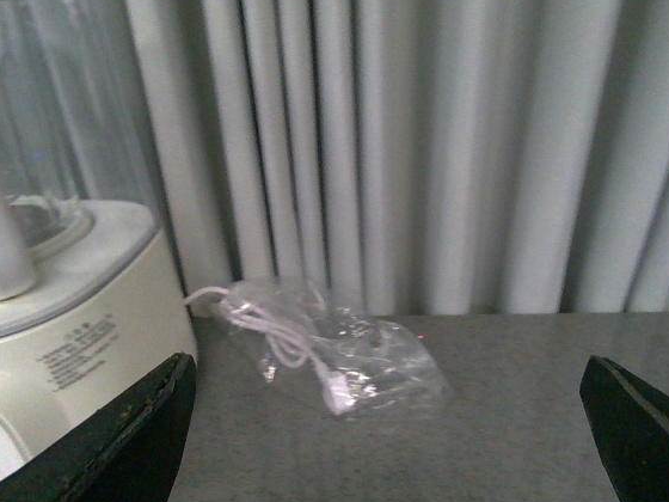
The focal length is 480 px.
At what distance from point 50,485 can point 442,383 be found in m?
0.38

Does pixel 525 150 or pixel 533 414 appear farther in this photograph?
pixel 525 150

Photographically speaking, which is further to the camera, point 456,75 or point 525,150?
point 525,150

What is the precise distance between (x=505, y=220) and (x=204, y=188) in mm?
321

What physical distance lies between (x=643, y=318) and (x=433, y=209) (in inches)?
10.33

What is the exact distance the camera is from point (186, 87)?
0.44m

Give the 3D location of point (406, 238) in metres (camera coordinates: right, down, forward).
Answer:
(0.079, -0.013, 0.519)

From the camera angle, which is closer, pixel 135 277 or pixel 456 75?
pixel 135 277

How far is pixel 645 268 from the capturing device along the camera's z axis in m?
0.51

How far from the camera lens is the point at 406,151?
47.3 cm

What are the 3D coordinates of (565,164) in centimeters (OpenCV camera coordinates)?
(22.0, -8.2, 44.9)

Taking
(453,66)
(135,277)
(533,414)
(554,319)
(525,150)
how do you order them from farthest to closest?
(554,319)
(525,150)
(453,66)
(533,414)
(135,277)

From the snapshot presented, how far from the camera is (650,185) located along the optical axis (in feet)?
1.48

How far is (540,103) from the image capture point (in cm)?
44.6

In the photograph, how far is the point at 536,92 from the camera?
44.6cm

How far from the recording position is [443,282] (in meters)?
0.53

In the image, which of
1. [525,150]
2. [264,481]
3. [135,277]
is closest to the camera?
[135,277]

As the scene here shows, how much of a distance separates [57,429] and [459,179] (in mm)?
389

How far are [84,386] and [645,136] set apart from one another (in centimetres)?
50.3

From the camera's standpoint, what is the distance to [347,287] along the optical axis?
0.52 m

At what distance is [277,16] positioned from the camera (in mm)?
405

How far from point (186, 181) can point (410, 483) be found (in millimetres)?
340

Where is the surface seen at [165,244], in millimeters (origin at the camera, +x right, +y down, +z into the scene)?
(-137, -5, 388)
